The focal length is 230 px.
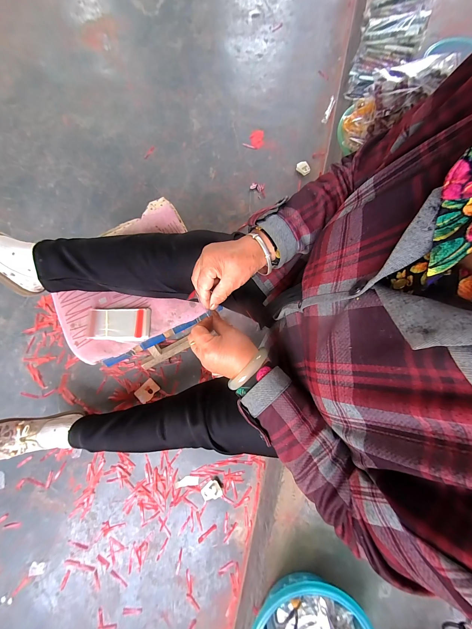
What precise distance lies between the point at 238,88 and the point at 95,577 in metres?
1.759

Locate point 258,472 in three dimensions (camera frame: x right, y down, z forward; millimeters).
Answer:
(67, 466, 688)

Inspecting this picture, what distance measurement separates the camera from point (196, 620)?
24.87 inches

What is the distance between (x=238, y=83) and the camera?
99.1 cm

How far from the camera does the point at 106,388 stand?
739 mm

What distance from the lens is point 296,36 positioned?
1.041 metres

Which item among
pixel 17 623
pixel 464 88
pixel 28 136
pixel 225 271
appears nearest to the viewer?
pixel 464 88

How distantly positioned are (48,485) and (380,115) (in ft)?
4.304

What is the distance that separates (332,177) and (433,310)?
25.7cm

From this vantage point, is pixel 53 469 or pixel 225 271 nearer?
pixel 225 271

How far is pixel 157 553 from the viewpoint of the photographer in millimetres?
658

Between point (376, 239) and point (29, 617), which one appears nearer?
point (376, 239)

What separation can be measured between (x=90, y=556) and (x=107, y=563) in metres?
0.055

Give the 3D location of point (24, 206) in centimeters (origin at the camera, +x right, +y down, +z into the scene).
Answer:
(-80.8, -41.1, 89.3)

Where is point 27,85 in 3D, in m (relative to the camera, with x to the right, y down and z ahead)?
(-0.952, -1.042, 1.066)

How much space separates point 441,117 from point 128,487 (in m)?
0.964

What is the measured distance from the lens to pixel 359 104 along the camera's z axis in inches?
24.18

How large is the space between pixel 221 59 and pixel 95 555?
6.112ft

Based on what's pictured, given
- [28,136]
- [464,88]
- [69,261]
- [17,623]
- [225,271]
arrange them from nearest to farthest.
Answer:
[464,88] < [225,271] < [69,261] < [17,623] < [28,136]

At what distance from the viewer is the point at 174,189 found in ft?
2.854

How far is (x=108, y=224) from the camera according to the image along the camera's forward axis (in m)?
0.853

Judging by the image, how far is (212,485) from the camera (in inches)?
26.67

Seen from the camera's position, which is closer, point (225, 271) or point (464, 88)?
point (464, 88)
